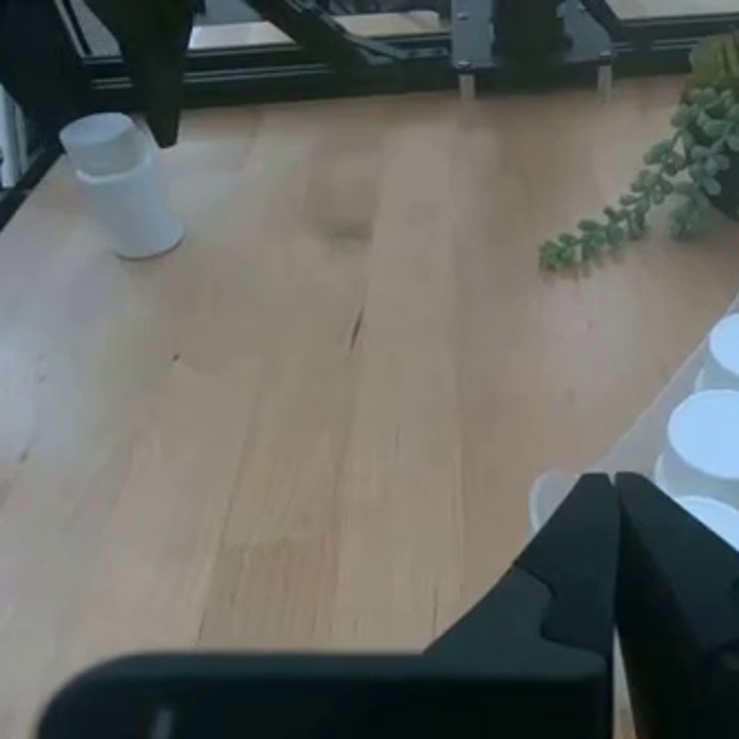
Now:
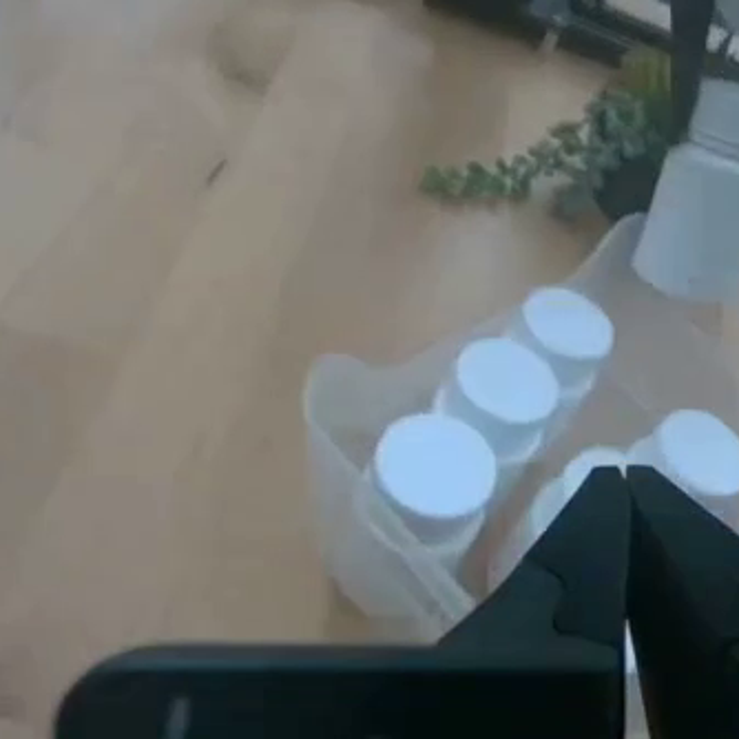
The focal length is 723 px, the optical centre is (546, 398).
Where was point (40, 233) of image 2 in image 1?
[232, 448]
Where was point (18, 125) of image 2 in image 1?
[183, 358]
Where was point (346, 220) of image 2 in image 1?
[486, 327]
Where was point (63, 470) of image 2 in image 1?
hidden
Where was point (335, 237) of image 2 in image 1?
[483, 348]
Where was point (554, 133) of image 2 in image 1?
[650, 160]
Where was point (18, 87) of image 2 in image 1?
[173, 325]
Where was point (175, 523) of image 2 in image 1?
hidden
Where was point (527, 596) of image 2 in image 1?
on the gripper
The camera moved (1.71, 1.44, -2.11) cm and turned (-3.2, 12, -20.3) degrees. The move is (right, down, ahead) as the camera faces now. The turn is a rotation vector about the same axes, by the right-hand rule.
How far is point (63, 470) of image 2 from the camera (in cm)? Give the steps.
Match in image 1: hidden, so can't triangulate
Depth ~ 23.9 cm
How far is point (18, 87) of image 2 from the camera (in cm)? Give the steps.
Match in image 1: (173, 325)
Lens distortion: too large to triangulate
Depth ~ 33.9 cm
